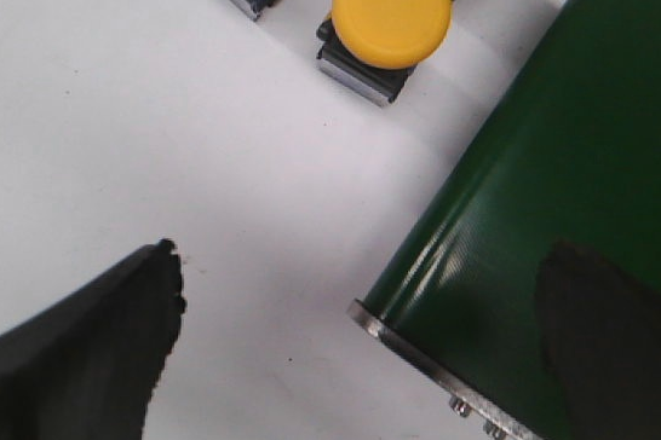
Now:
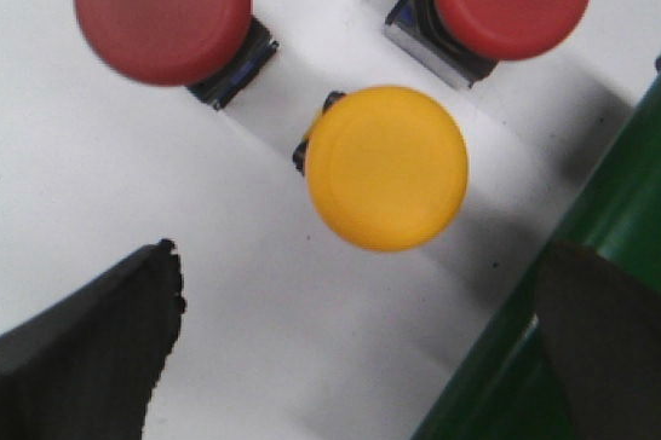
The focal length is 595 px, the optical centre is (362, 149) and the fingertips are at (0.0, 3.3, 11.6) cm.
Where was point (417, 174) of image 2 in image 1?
[412, 9]
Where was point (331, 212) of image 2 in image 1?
[349, 34]
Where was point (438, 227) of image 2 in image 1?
[427, 48]
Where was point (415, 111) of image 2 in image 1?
out of view
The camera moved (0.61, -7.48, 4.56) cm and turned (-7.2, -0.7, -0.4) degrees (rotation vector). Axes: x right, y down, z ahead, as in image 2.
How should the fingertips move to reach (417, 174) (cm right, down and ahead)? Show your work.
Same point in image 1: (412, 9)
Lens distortion: small
With the camera's turn undone = (412, 9) rotated by (7.2, 0.7, 0.4) degrees = (423, -73)
Parallax in y = -73 − 174 = -247 px
Pixels from centre = -73 − 149 = -222 px
Depth = (focal length × move down − pixels from centre × move ahead) ÷ parallax = (595 × (-7.48) − (-222) × 4.56) ÷ (-247) = (-4450.6 − (-1012.32)) ÷ (-247) = -3438.28 ÷ (-247) = 13.9 cm
Right of the camera = (x − centre x) × depth ÷ focal length = (417 − 362) × 13.9 ÷ 595 = 1.3 cm
Down from the camera = (y − centre y) × depth ÷ focal length = (174 − 149) × 13.9 ÷ 595 = 0.6 cm
From the fingertips = (right, down, depth) − fingertips = (1.3, 0.6, 13.9) − (0.0, 3.3, 11.6) = (1.3, -2.7, 2.3) cm
Is that point where the fingertips would close? no
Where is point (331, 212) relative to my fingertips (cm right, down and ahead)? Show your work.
Same point in image 1: (349, 34)
Lens distortion: small
With the camera's turn undone = (349, 34) rotated by (7.2, 0.7, 0.4) degrees = (357, -46)
Parallax in y = -46 − 212 = -258 px
Pixels from centre = -46 − 149 = -195 px
Depth = (focal length × move down − pixels from centre × move ahead) ÷ parallax = (595 × (-7.48) − (-195) × 4.56) ÷ (-258) = (-4450.6 − (-889.2)) ÷ (-258) = -3561.4 ÷ (-258) = 13.8 cm
Right of the camera = (x − centre x) × depth ÷ focal length = (331 − 362) × 13.8 ÷ 595 = -0.7 cm
Down from the camera = (y − centre y) × depth ÷ focal length = (212 − 149) × 13.8 ÷ 595 = 1.5 cm
From the fingertips = (right, down, depth) − fingertips = (-0.7, 1.5, 13.8) − (0.0, 3.3, 11.6) = (-0.7, -1.8, 2.2) cm
Is that point where the fingertips would close? no
